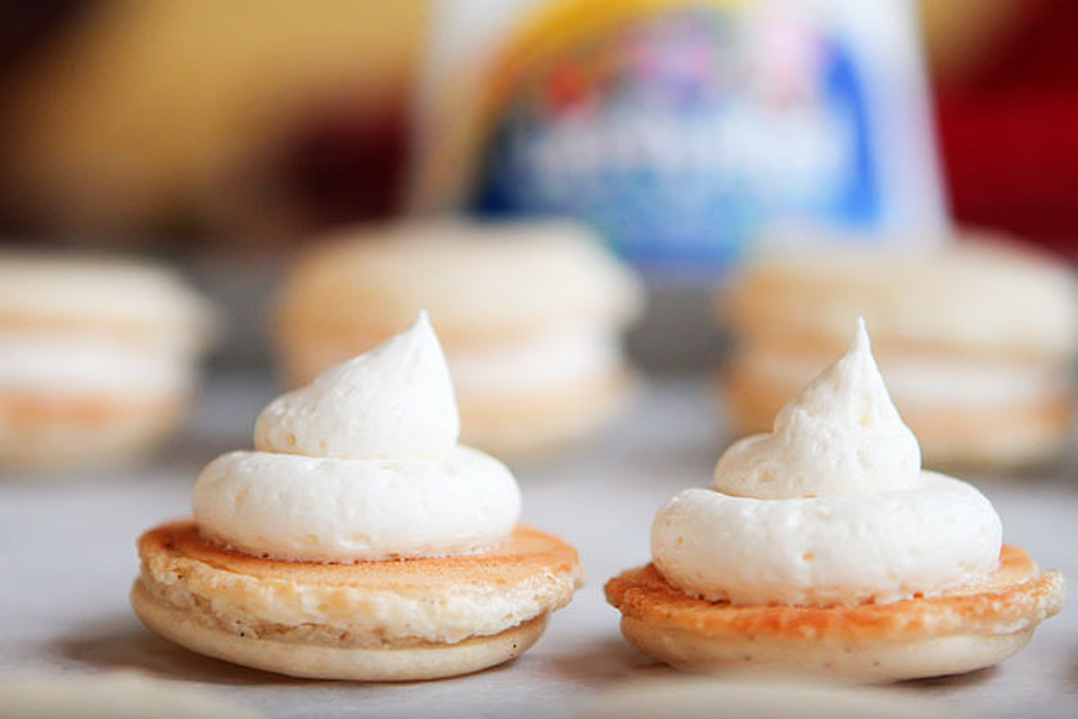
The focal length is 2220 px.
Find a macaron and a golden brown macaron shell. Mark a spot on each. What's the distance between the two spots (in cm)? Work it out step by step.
Macaron: pixel (832, 554), depth: about 19.0 cm
Golden brown macaron shell: pixel (847, 624), depth: about 18.7 cm
Gap across the image: about 0.6 cm
Depth gap = 19.0 - 18.7 = 0.3 cm
Straight-line distance = sqrt(gap across the image^2 + depth gap^2) = sqrt(0.6^2 + 0.3^2) = 0.7 cm
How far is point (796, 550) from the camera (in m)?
0.19
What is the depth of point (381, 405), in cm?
20.6
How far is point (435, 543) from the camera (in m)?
0.20
